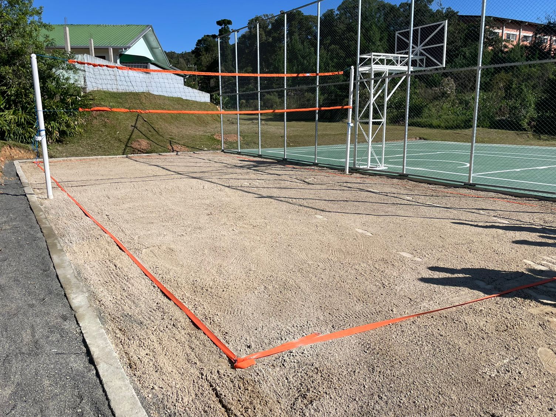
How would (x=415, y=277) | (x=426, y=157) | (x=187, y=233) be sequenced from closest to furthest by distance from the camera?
1. (x=415, y=277)
2. (x=187, y=233)
3. (x=426, y=157)

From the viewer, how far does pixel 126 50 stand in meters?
38.3

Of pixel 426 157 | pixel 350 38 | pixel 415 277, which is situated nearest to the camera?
pixel 415 277

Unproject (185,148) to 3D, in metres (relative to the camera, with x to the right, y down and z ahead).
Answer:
(-4.00, -2.58, 18.77)

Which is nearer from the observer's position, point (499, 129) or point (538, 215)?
point (538, 215)

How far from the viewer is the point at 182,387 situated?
8.13 feet

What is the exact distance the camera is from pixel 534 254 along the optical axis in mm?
4751

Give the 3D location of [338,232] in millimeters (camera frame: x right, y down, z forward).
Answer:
(776, 307, 5616)

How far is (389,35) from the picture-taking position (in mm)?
11002

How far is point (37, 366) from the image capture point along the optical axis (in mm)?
2592

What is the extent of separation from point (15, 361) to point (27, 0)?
76.7 ft

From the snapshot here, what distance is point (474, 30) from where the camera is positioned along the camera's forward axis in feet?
28.5

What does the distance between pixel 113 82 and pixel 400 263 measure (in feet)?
70.2

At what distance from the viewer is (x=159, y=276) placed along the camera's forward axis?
415 centimetres

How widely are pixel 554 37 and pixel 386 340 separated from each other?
704 centimetres

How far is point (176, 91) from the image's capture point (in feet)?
82.2

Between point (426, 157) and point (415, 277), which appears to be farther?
point (426, 157)

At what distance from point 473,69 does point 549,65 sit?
5.43 feet

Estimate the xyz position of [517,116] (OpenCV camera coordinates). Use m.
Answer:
(5.51, -2.12, 10.12)

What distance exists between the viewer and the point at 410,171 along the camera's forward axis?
11440 millimetres

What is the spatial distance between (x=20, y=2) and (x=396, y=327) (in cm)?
2407

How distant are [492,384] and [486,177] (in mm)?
8535

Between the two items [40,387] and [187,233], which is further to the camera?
[187,233]
